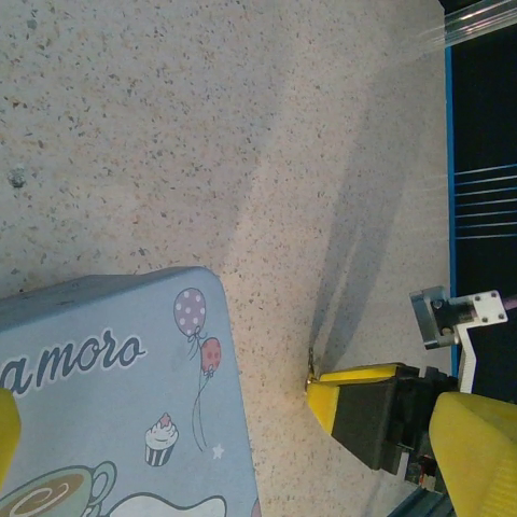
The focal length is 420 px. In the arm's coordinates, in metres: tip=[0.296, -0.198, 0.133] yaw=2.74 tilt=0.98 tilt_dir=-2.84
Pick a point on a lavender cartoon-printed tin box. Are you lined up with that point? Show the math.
Lavender cartoon-printed tin box: pixel (117, 365)
Spot straight below the gripper: (106, 382)
Gap right in the picture ≈ 0.003 m
Gap up in the picture ≈ 0.005 m
Picture right, in the arm's axes = (cos(yaw), sin(yaw)) = (cos(2.74), sin(2.74)) = (-0.920, 0.391)
Picture up, in the arm's axes = (-sin(yaw), cos(yaw)) = (-0.391, -0.920)
Move = gap right × picture right + gap up × picture up = 0.003 × (-0.920, 0.391) + 0.005 × (-0.391, -0.920) = (-0.005, -0.003) m
Goal = tip + move = (0.296, -0.198) + (-0.005, -0.003) = (0.291, -0.201) m
Distance to move = √((-0.005)² + (-0.003)²) = 0.006 m
Lined up (within 0.02 m)? 0.006 < 0.02, so yes
